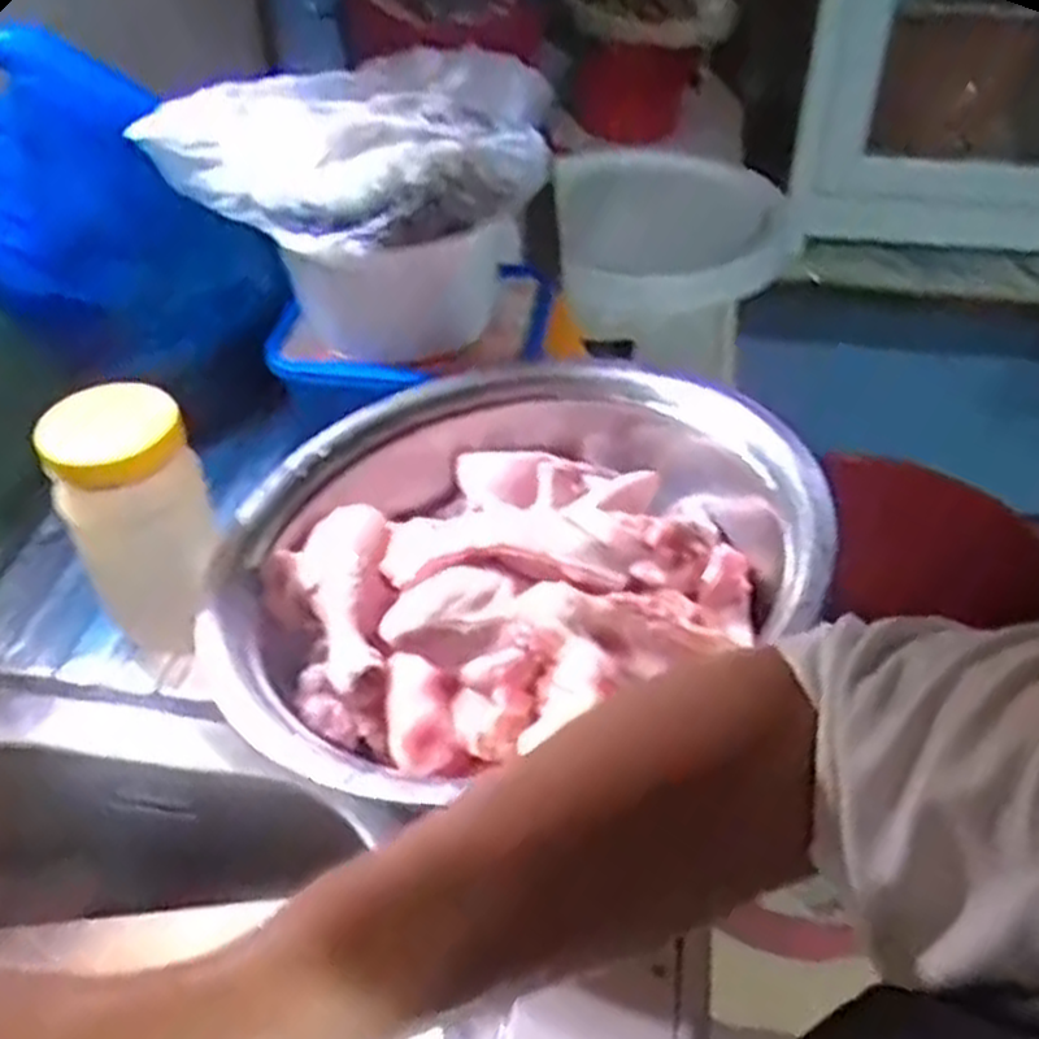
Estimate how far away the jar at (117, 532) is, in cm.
58.0
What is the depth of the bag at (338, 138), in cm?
68.1
